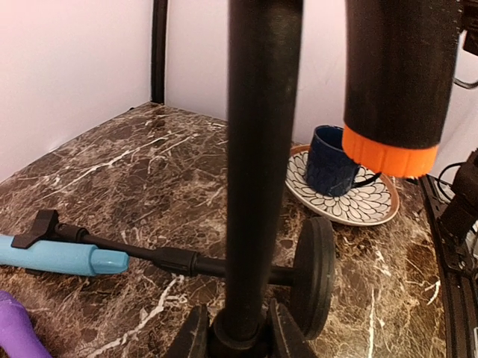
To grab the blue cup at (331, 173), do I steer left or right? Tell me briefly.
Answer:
Looks like right.
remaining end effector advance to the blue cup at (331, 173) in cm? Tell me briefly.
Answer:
Approx. 27.0 cm.
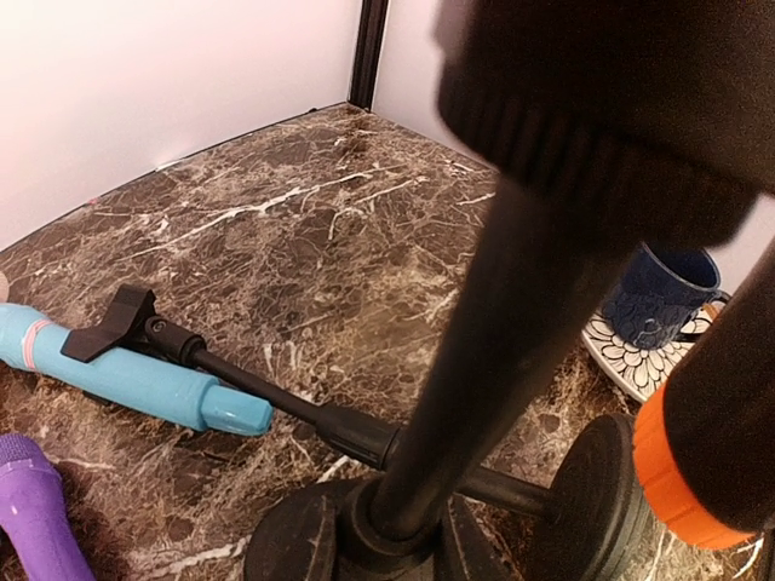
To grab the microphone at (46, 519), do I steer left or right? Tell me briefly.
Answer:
Looks like left.
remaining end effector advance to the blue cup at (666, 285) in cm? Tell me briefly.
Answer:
Approx. 17.9 cm.
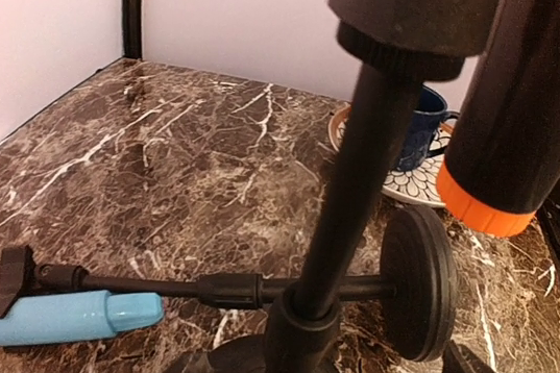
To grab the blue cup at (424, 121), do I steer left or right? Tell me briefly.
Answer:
Looks like right.
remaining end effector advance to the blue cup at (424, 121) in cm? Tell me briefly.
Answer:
Approx. 29.8 cm.
